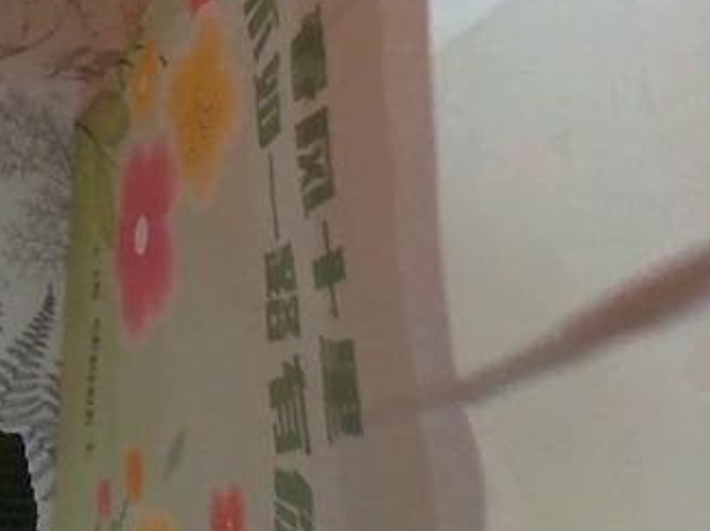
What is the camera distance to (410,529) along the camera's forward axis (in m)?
0.134

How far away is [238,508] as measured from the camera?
0.636 ft

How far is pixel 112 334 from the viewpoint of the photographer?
290 millimetres

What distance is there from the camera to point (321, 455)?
161 mm

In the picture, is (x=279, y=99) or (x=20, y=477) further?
(x=279, y=99)

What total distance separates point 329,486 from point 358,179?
0.181 feet

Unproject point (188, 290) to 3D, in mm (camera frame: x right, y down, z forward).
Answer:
(-44, 6, 228)

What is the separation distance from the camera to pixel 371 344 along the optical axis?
146 mm

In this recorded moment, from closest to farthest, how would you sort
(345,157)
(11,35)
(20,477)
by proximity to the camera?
(20,477)
(345,157)
(11,35)

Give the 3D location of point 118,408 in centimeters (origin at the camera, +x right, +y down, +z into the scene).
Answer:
(-7.5, 4.4, 27.7)

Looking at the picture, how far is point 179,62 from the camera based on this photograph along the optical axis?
0.819ft

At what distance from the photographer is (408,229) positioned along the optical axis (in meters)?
0.137

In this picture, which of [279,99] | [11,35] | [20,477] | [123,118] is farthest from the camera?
[11,35]

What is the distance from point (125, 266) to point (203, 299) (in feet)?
0.251

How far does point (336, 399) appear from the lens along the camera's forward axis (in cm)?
15.7

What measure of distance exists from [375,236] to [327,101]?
0.033 m

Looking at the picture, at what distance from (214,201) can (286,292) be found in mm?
51

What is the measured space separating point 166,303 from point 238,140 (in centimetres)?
6.1

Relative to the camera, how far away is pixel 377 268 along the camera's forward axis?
0.145m

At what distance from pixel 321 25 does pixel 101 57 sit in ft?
0.795

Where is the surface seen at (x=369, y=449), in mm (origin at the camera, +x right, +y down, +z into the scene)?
(2, 30, 146)

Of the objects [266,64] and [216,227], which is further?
[216,227]

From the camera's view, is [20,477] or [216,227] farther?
[216,227]
